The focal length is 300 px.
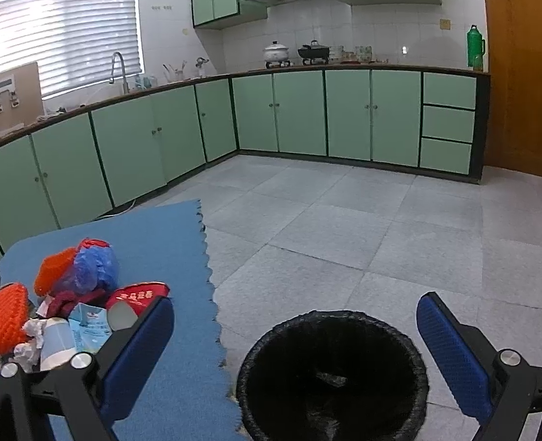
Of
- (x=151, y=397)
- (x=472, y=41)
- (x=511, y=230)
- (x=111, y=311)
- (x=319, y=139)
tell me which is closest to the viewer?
(x=151, y=397)

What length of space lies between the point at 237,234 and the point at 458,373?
150.7 cm

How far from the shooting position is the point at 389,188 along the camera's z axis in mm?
1830

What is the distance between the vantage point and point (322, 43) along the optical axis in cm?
243.0

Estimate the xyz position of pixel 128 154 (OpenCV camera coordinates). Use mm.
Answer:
(-1010, -453, 1911)

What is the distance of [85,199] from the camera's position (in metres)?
1.71

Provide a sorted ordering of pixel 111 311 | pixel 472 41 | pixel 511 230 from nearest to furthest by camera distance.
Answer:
1. pixel 111 311
2. pixel 511 230
3. pixel 472 41

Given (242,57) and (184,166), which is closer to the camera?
(184,166)

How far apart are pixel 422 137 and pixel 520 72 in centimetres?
113.9

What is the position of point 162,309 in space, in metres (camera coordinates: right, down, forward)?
(-0.042, 0.034, 0.106)

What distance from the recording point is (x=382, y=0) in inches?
71.38

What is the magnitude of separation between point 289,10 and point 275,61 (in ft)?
2.12

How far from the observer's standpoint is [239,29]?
9.254ft

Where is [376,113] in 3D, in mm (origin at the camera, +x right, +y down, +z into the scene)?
(752, -767, 1967)

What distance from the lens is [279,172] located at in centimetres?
231.5

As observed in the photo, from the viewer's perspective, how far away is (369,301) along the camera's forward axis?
1.03 meters

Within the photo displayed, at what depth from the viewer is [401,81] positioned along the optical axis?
1744mm

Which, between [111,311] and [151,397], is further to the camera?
[111,311]

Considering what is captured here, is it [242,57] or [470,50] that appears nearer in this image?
[470,50]

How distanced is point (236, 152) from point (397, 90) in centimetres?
164.7

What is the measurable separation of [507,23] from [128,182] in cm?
317.9

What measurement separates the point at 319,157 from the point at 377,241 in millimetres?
1242

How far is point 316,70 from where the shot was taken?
6.753 feet
